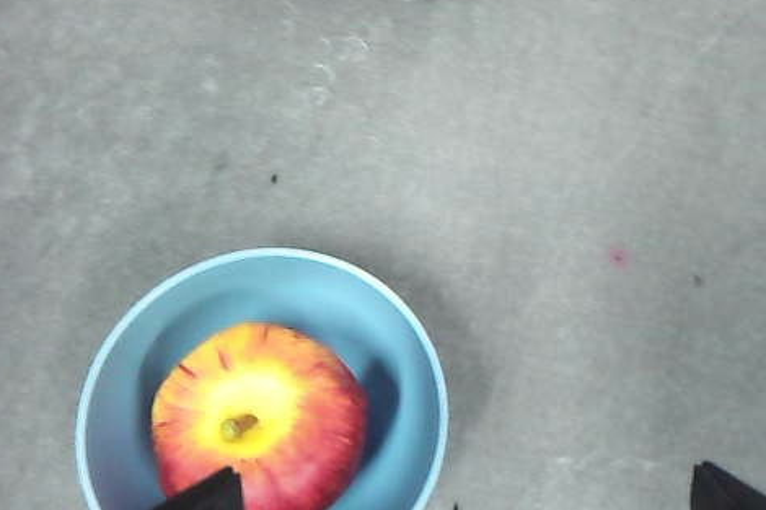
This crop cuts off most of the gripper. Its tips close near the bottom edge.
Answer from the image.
[request] If I'm looking through this camera, how far away is the apple @ (263, 403)?
(A) 8 cm (B) 13 cm (C) 24 cm (D) 42 cm
[reply] (C) 24 cm
[request] For the blue bowl @ (313, 294), what's the left/right correction for the gripper?
(A) 6 cm to the left (B) 6 cm to the right
[reply] (A) 6 cm to the left
[request] How far is the blue bowl @ (313, 294) in front of your fingers, counting only the direction they point?
(A) 8 cm (B) 17 cm
[reply] (B) 17 cm
[request] If I wanted my jaws lined up with the apple @ (263, 403), how far would I slide sideways?
(A) 7 cm to the left (B) 7 cm to the right
[reply] (A) 7 cm to the left
